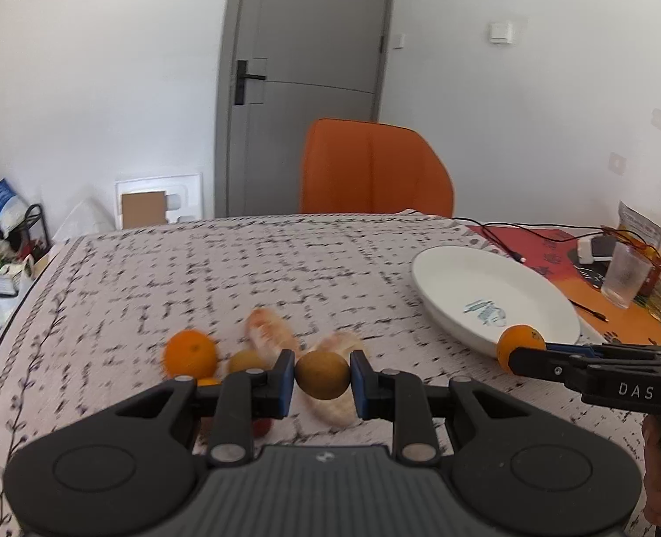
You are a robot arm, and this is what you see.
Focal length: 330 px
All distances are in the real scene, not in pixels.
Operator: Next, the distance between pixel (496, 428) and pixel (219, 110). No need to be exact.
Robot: 1.67 m
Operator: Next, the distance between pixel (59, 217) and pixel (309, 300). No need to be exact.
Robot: 1.76 m
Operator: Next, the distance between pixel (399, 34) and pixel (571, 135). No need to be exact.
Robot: 1.14 m
